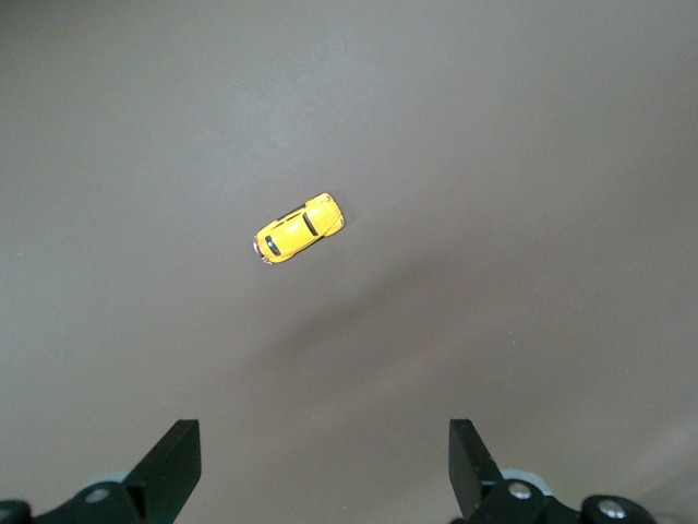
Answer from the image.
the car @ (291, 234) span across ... 4.6 cm
